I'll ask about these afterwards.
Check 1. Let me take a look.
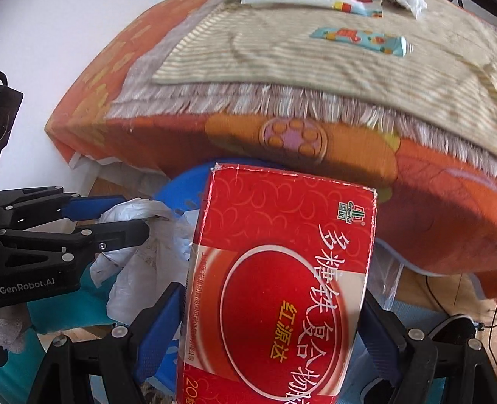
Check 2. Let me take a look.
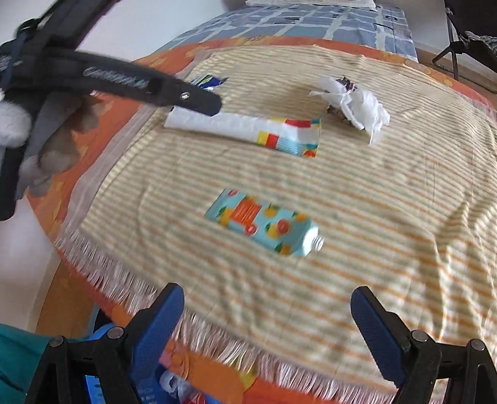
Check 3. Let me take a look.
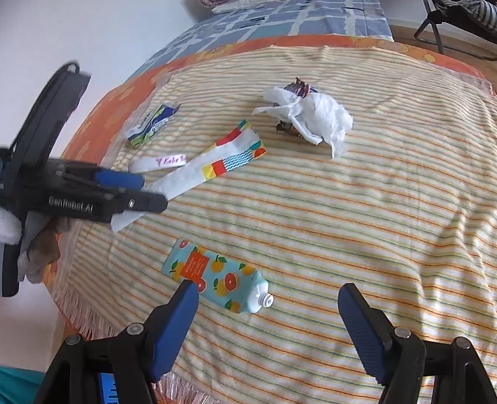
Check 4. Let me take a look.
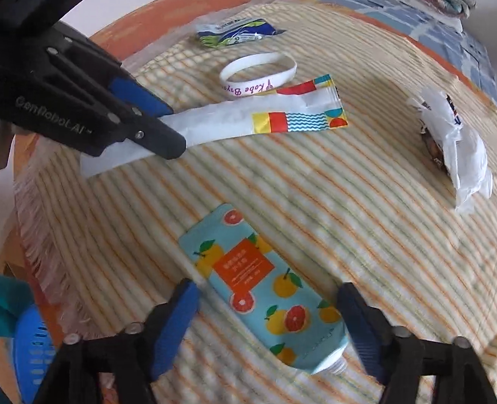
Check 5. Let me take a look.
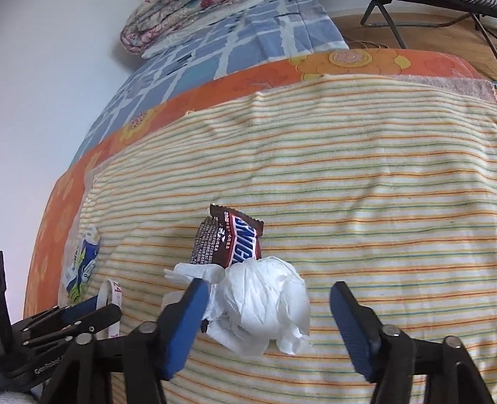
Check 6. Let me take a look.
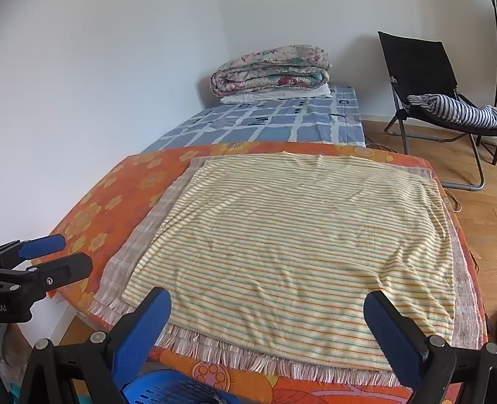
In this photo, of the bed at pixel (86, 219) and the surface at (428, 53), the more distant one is the surface at (428, 53).
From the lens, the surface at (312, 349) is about 22.7 cm away.
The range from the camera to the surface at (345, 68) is 148.2 cm.
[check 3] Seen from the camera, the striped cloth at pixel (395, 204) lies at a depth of 16.2 cm.
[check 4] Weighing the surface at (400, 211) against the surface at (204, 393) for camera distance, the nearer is the surface at (204, 393).
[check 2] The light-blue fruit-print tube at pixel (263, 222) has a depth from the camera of 19.6 cm.
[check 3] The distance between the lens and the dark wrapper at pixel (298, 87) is 22.5 cm.
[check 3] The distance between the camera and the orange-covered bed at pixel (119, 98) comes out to 60.0 cm.
